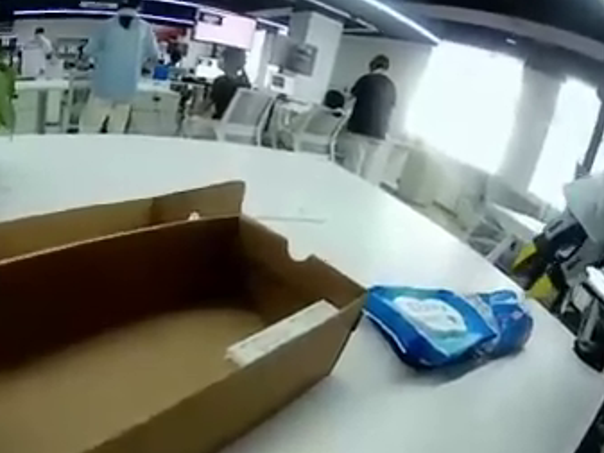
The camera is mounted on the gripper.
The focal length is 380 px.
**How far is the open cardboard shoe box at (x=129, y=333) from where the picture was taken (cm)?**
Its depth is about 28.9 cm.

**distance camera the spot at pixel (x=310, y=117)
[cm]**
Roughly 316.1 cm.

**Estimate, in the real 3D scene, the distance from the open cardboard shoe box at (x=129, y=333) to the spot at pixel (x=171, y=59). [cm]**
Approximately 595.5 cm.

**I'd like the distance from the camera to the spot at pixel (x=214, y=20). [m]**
Estimated at 2.973 m.

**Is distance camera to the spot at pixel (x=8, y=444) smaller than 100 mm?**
No.

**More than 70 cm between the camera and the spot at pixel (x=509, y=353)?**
No.

